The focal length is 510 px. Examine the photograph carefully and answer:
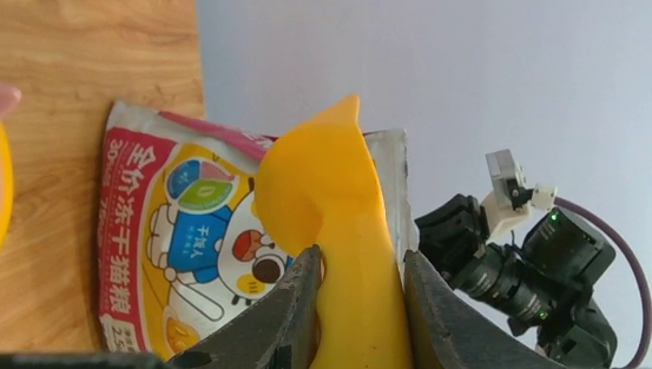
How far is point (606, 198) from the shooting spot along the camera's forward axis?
31.13 inches

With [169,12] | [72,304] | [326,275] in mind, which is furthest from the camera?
[169,12]

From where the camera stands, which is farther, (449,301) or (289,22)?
(289,22)

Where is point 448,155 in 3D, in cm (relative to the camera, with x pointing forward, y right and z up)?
(82.2, 20.2, 4.8)

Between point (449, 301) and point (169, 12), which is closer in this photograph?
point (449, 301)

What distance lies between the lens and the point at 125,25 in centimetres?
54.9

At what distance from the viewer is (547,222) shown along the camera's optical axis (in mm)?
466

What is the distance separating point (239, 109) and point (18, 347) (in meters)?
0.530

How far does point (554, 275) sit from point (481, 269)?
74 mm

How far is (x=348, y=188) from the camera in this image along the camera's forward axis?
16.5 centimetres

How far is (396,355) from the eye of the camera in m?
0.106

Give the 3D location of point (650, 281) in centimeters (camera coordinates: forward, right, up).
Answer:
(80.8, 54.8, -16.3)

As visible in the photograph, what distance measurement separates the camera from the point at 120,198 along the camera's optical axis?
458 millimetres

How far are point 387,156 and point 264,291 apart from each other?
14.8 cm

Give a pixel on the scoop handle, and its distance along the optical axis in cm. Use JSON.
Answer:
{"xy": [356, 348], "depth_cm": 10.7}

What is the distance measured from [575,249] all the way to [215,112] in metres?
0.606

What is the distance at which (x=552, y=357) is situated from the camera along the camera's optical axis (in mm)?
473

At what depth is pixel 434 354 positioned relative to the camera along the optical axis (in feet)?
0.257
